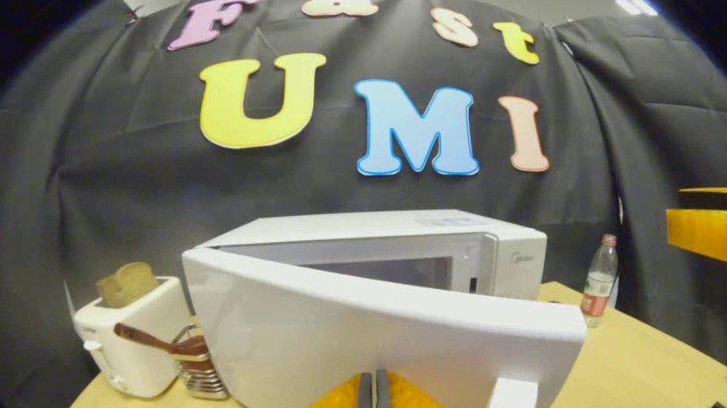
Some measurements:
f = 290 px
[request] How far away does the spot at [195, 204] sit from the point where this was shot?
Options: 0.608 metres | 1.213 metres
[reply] 0.608 metres
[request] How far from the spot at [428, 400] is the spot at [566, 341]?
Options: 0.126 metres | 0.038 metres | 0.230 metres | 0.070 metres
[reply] 0.070 metres
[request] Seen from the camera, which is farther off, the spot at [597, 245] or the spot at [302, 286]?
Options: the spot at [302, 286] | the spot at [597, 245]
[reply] the spot at [597, 245]
